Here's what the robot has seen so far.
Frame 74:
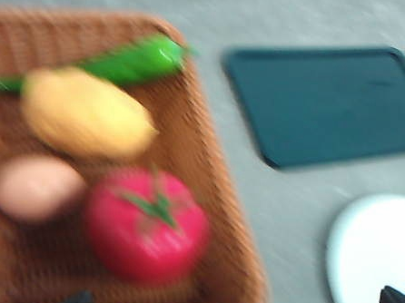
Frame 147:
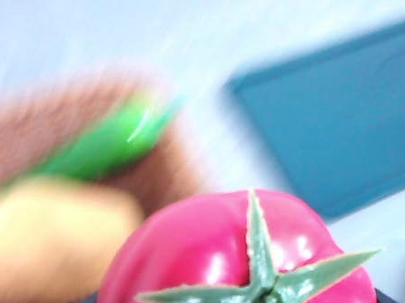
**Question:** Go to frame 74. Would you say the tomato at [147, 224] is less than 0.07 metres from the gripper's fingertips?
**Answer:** No.

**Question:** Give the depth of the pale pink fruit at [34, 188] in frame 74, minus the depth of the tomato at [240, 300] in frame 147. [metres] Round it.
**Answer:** 0.19 metres.

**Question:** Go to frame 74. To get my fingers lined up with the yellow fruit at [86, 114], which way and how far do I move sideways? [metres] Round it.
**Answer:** Left 0.11 metres.

